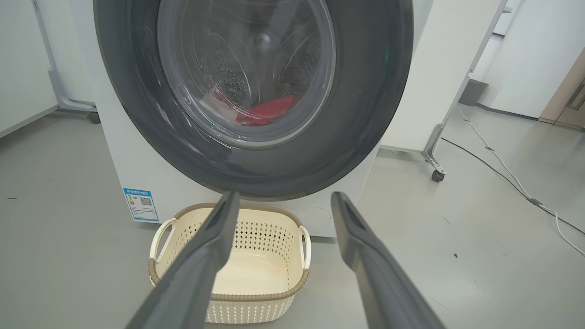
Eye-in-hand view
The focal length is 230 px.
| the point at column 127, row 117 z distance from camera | 45.4 centimetres |
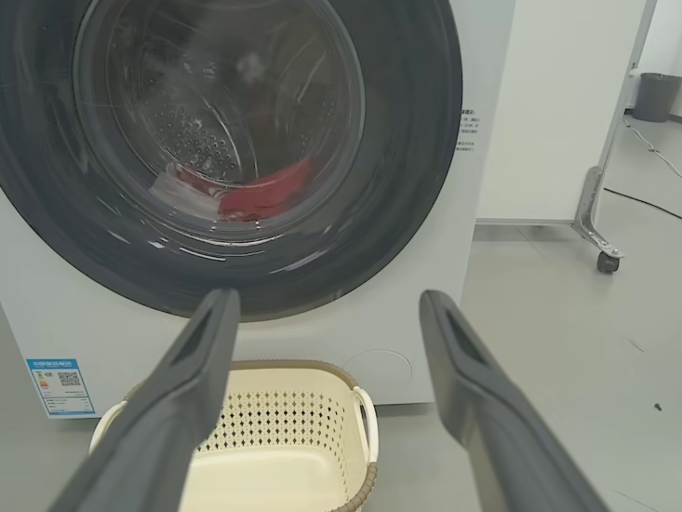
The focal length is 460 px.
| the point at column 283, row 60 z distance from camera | 49.3 centimetres |
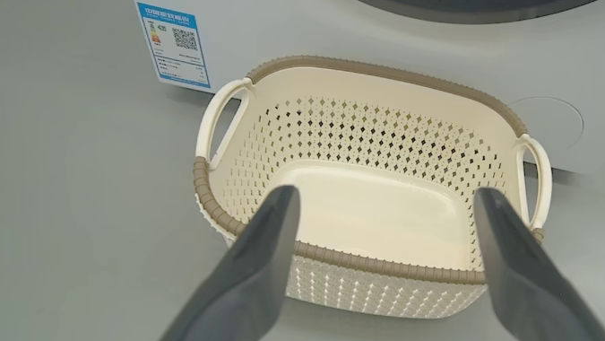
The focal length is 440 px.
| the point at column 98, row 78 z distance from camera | 65.6 centimetres |
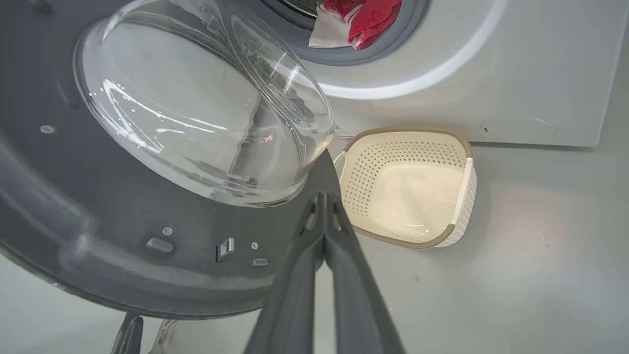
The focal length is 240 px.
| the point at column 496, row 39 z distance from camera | 27.2 centimetres |
